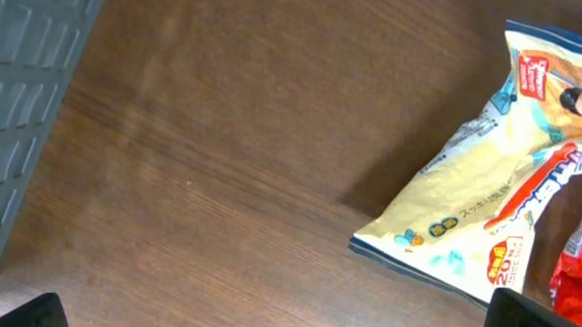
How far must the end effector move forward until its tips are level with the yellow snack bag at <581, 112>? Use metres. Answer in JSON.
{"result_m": 0.154}

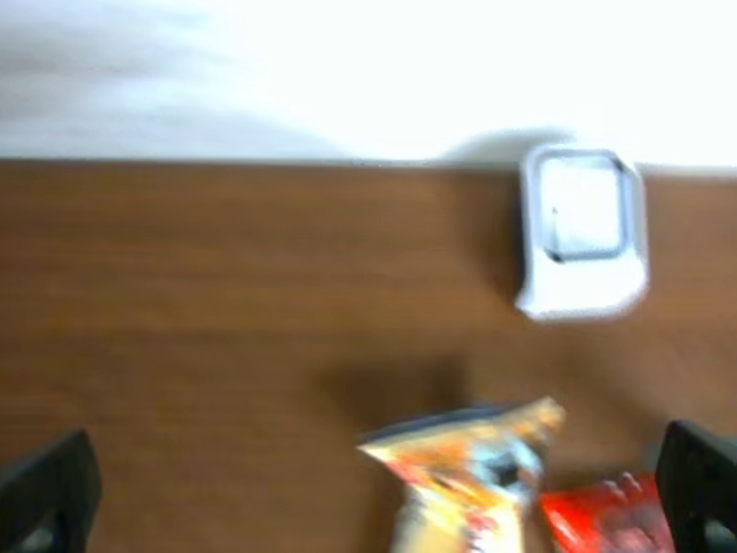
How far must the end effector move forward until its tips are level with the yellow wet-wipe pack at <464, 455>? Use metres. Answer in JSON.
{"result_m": 0.204}

